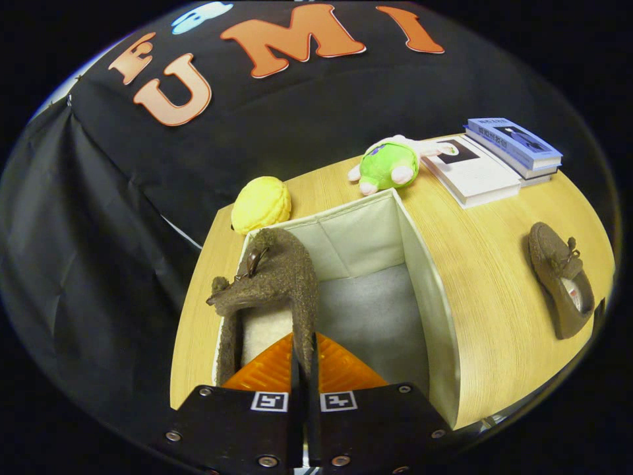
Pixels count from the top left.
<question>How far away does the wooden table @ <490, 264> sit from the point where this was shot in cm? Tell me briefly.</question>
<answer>Depth: 26.4cm.</answer>
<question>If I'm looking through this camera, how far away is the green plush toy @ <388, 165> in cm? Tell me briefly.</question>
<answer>37.7cm or so.</answer>
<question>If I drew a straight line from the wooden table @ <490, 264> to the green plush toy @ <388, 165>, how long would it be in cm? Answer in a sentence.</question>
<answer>That's roughly 27.5cm.</answer>
